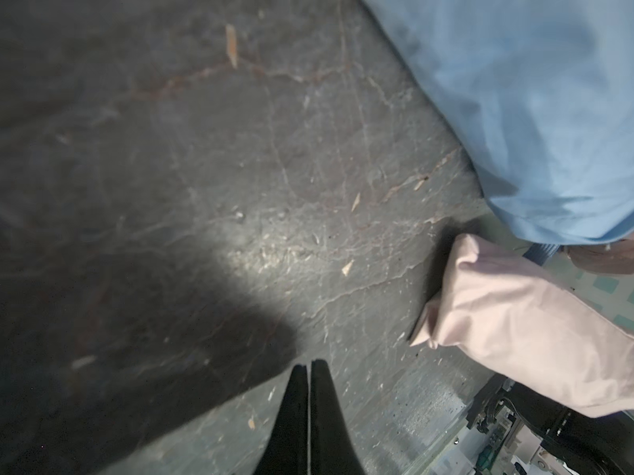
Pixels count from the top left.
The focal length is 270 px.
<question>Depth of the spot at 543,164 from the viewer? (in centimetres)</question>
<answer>It's about 7.3 cm away.</answer>
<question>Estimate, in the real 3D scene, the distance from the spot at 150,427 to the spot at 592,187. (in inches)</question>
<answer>About 5.6 in.</answer>
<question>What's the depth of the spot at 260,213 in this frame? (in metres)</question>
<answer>Around 0.067 m.</answer>
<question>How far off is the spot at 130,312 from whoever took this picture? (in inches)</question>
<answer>Approximately 2.2 in.</answer>
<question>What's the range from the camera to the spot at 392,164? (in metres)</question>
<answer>The depth is 0.091 m.</answer>
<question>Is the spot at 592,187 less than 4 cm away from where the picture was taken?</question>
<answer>No.</answer>
